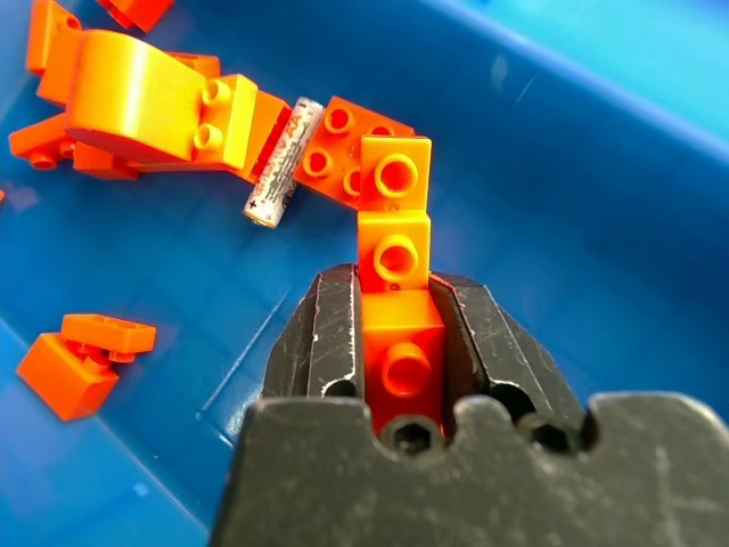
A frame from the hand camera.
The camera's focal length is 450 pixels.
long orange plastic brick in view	Yes.
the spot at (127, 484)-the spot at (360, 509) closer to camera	The spot at (360, 509).
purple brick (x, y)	No purple brick visible.
